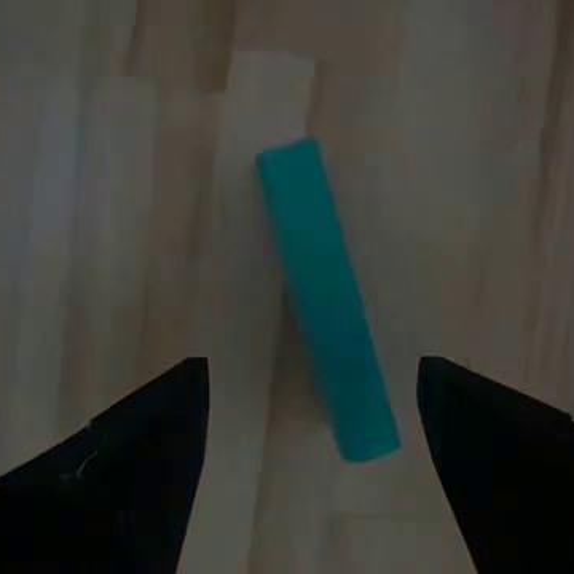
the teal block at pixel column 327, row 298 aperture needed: 0.6 in
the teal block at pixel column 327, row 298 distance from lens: 4.7 in
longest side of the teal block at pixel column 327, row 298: 3.0 in
